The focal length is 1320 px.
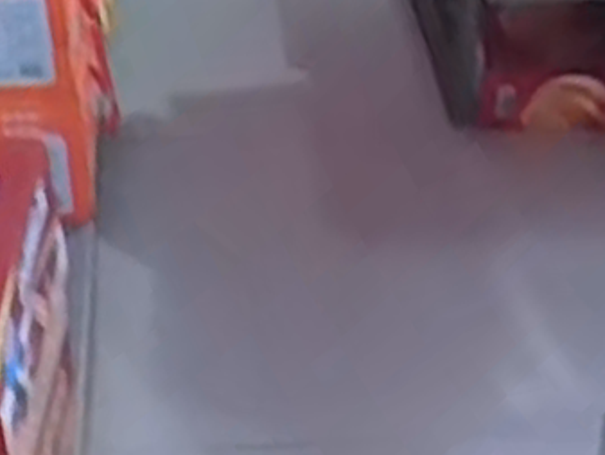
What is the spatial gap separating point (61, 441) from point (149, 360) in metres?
0.343

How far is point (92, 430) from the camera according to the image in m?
2.046

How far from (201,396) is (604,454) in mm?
601

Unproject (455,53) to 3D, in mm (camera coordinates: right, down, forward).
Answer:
(324, -372, 2864)

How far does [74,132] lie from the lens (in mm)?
2150

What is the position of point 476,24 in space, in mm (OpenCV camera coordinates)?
(354, -415, 2747)

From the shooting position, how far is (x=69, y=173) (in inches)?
84.48

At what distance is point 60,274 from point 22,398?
0.298 meters

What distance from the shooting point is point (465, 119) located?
9.503ft

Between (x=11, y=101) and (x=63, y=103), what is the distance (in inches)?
3.32

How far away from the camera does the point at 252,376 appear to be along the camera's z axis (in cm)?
200.9

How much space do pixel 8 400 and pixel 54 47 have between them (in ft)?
2.676

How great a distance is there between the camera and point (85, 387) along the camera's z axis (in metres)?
2.025

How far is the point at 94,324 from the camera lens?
2095 millimetres

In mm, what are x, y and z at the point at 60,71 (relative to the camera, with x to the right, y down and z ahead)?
(-388, -251, 2096)

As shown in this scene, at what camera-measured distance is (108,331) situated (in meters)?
2.132

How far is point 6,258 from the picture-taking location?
4.779 ft

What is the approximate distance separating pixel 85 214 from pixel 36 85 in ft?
0.807
